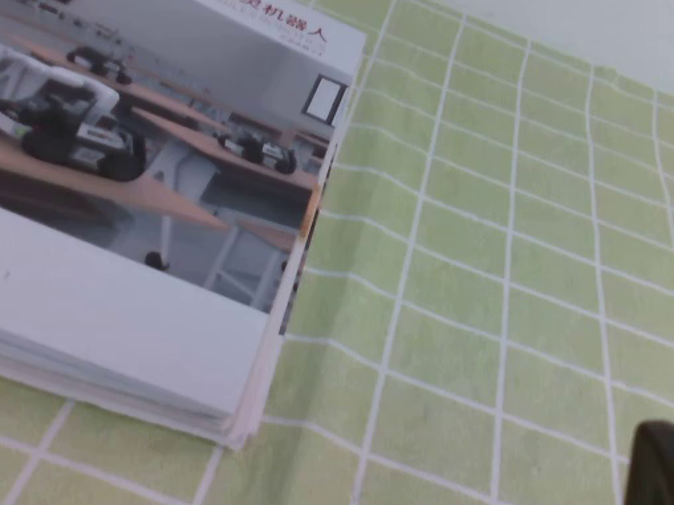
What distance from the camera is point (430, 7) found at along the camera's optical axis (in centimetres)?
56.0

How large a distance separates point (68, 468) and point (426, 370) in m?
0.142

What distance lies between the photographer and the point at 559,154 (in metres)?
0.480

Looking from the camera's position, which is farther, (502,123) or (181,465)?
(502,123)

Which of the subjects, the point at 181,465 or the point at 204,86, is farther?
the point at 204,86

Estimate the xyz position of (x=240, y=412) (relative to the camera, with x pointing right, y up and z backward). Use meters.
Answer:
(-0.033, -0.055, -0.277)

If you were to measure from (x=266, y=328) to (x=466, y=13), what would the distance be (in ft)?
1.185

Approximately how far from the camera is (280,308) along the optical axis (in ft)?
1.009

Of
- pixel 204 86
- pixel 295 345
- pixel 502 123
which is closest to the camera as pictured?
pixel 295 345

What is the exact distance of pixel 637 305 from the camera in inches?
15.79

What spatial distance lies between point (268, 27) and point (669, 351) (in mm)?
271

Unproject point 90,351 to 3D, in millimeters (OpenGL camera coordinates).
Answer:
(-78, -32, -261)

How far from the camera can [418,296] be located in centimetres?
35.5

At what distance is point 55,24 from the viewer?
1.227 feet

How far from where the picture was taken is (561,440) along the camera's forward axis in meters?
0.325

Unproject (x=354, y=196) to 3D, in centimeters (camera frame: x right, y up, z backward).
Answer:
(0.9, 2.7, -39.0)

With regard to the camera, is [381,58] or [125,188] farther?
[381,58]

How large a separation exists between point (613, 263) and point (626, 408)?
9.7 centimetres

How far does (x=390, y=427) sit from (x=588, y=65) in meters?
0.377

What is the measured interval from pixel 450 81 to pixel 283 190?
194mm

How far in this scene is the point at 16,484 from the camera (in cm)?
24.3

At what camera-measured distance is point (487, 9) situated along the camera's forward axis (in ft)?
1.876

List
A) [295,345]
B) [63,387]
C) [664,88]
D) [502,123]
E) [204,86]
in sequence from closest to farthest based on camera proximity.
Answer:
[63,387], [295,345], [204,86], [502,123], [664,88]
